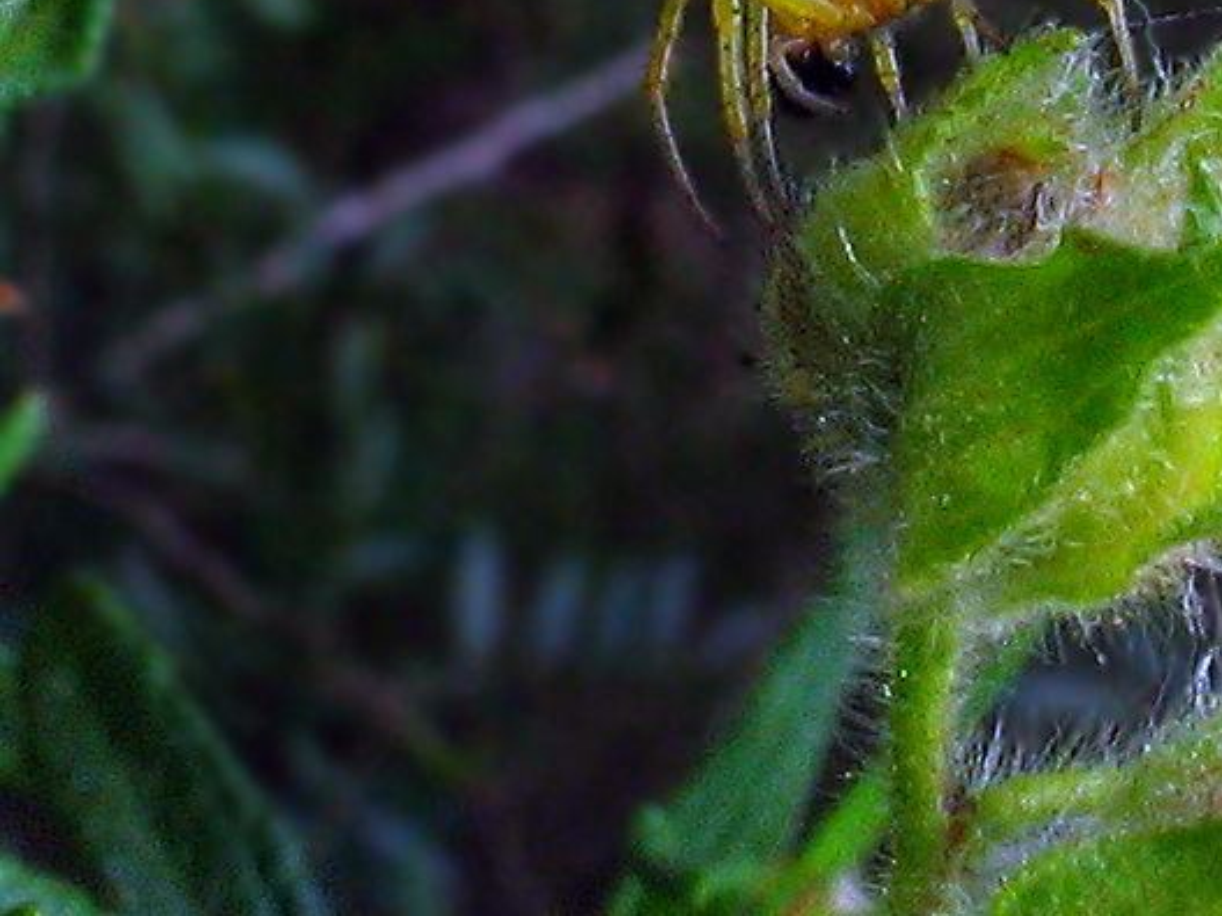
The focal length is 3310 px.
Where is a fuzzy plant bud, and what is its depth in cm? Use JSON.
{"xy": [1088, 311], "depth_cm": 6.5}
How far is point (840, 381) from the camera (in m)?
0.069
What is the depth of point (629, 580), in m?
0.123
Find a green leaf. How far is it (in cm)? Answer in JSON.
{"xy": [1081, 420], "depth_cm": 6.5}
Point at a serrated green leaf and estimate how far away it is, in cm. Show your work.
Pixel: (757, 764)
Opposite edges: (668, 912), (877, 555)
Size in pixels = √((877 - 668)² + (912 - 555)²) = 414 px
True size ≈ 1.0 cm
Distance = focal length × true size / size in pixels = 3310 × 1.0 / 414 = 8.0 cm
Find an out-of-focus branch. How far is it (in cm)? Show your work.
Pixel: (379, 209)
Opposite edges: (100, 367), (643, 56)
Size in pixels = √((643 - 100)² + (367 - 56)²) = 626 px
True size ≈ 2.5 cm
Distance = focal length × true size / size in pixels = 3310 × 2.5 / 626 = 13.2 cm
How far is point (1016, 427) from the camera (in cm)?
6.6
